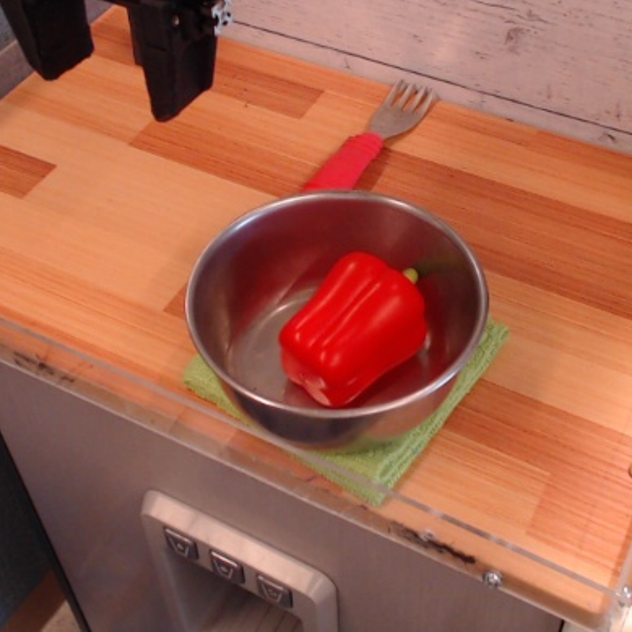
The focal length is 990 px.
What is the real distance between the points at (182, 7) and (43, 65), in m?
0.077
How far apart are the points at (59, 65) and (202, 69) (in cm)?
6.0
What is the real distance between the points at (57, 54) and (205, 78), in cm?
6.0
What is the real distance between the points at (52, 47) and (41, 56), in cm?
0.6
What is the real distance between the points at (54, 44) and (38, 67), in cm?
1.0
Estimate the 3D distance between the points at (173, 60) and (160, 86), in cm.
1.4
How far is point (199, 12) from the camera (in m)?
0.312
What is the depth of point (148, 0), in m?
0.309
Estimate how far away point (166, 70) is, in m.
0.324
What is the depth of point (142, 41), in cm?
32.1
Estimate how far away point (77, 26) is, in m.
0.371
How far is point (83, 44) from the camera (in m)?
0.377
